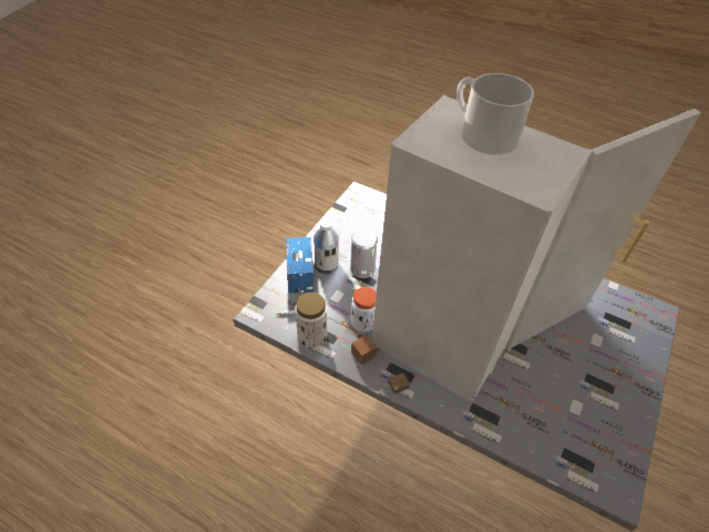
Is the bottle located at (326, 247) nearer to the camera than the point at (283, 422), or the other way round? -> the bottle located at (326, 247)
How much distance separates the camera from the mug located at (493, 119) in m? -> 0.79 m
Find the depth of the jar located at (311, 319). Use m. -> 1.18 m
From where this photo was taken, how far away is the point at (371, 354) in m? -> 1.22 m
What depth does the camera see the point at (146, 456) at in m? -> 1.89 m
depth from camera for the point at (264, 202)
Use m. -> 2.77 m
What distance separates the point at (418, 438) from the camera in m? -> 1.96 m
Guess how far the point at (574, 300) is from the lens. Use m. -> 1.28 m
